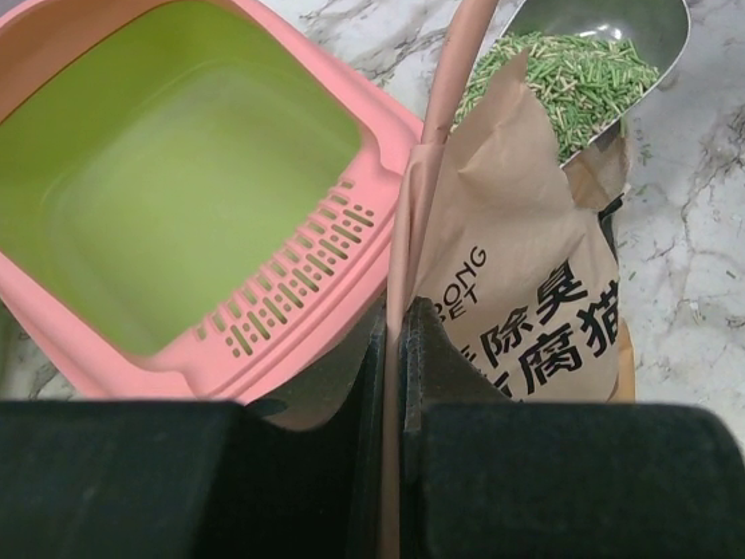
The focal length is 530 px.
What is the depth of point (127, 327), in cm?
41.9
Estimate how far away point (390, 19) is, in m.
0.541
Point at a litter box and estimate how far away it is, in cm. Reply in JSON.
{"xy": [198, 170], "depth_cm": 48.2}
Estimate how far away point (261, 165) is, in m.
0.475
